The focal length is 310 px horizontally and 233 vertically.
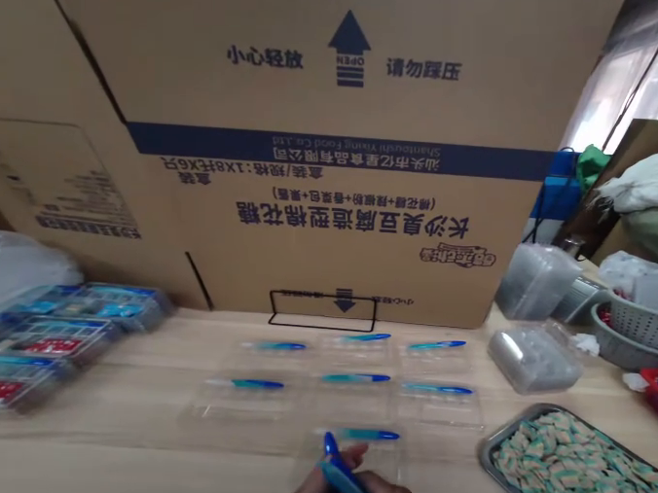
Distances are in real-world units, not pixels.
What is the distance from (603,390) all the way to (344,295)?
0.578m

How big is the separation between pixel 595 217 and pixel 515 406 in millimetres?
1260

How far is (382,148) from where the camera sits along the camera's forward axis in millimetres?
487

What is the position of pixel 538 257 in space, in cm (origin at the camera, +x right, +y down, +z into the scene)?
(49.6, 2.9, 65.3)

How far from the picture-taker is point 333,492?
251 millimetres

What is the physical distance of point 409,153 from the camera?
482mm

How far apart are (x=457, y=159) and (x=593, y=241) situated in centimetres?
142.5

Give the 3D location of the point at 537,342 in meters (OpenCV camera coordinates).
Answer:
(0.406, 0.246, 0.507)

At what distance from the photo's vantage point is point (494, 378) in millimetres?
491

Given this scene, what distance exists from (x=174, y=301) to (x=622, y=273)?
3.339 ft

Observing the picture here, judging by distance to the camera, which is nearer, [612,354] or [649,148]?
[612,354]

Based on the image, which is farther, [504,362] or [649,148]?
[649,148]

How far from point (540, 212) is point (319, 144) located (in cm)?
152.3

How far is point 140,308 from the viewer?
0.697 meters

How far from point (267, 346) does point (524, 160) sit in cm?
63.7

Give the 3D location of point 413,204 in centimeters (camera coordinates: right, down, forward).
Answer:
(14.4, -9.5, 52.4)

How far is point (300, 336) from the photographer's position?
66.0 cm

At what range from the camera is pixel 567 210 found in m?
1.496

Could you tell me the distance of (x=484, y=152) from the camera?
0.452 metres

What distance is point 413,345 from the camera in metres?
0.602
